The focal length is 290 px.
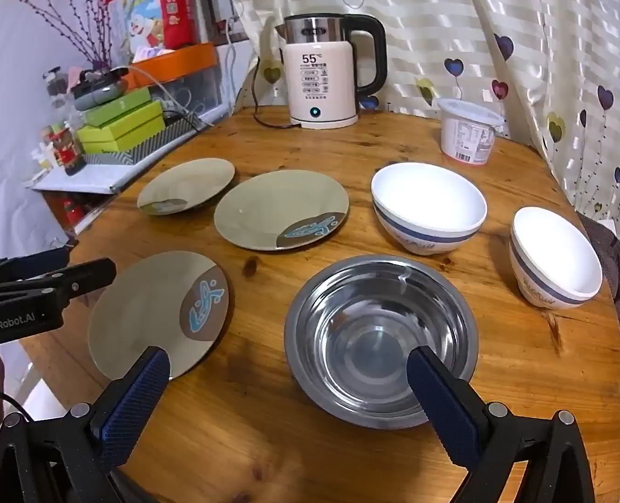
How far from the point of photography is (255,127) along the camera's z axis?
561 mm

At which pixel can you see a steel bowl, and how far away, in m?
(379,336), 0.207 m

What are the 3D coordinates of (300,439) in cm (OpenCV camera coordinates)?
(-0.4, 12.3, 15.7)

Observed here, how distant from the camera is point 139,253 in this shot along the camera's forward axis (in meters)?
0.299

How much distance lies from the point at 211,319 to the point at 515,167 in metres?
0.549

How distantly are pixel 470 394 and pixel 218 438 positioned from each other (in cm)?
16.5

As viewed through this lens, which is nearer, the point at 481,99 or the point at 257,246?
the point at 257,246

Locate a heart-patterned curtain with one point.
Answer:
(518, 45)

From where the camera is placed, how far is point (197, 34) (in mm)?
616

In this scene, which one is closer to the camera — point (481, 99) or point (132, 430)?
point (132, 430)

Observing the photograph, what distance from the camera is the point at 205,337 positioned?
206mm

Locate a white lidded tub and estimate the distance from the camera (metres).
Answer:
(470, 130), 0.361 metres

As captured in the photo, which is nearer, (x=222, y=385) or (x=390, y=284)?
(x=222, y=385)

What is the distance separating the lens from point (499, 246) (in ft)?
0.888

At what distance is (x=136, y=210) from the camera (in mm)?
372

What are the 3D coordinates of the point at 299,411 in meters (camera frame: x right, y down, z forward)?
(-0.006, 0.109, 0.172)

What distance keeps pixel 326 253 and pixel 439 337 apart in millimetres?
135

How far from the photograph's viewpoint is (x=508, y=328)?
0.654 ft

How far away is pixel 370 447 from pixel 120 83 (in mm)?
806

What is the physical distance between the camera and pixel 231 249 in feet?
0.955
